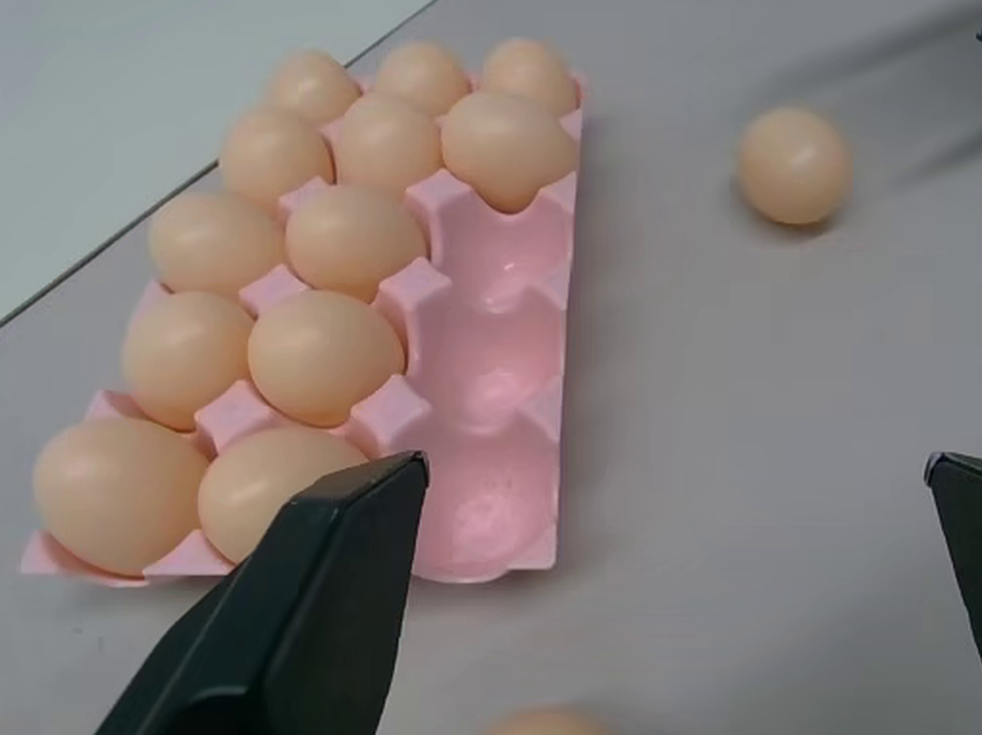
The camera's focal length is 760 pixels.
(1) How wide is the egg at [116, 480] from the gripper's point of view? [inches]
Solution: 1.5in.
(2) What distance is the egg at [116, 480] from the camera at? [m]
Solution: 0.184m.
